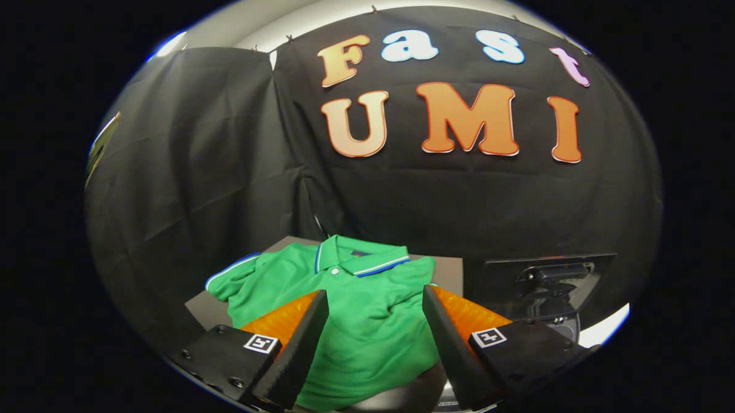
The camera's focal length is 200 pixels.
The distance from the camera to point (204, 186) comes out to 20.8 inches.
The z-distance from the camera to point (453, 248) is 33.5 inches.
The distance between the lens and point (390, 112) is 29.2 inches.
Between point (528, 152) and point (271, 329), the object deeper in the scene is point (528, 152).
In camera coordinates, point (379, 193) has a depth of 36.1 inches.
